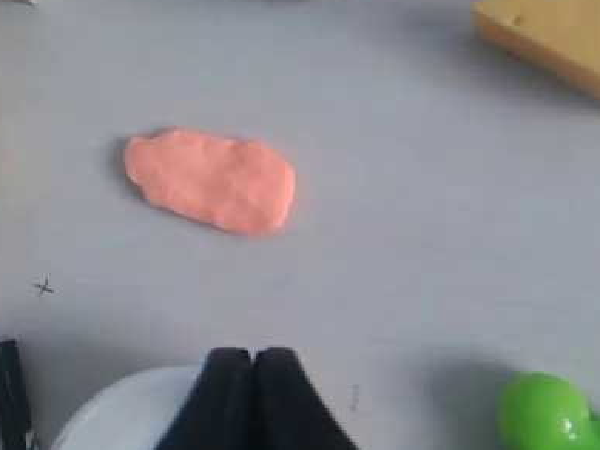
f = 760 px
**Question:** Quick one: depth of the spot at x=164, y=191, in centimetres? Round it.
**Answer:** 32 cm.

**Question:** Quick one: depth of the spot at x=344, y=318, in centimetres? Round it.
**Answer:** 32 cm.

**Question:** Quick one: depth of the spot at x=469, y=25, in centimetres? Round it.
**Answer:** 31 cm.

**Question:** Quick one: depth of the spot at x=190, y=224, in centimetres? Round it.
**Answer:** 33 cm.

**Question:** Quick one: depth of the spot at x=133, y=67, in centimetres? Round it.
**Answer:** 34 cm.

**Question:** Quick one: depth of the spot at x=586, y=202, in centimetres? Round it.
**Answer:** 30 cm.

